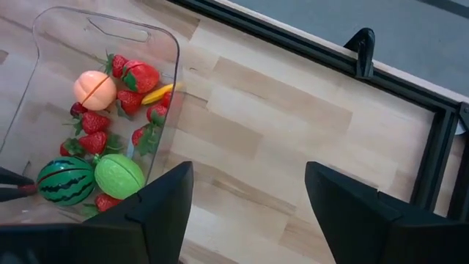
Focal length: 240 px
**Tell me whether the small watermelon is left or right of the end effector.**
left

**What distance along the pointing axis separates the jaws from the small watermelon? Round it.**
14 centimeters

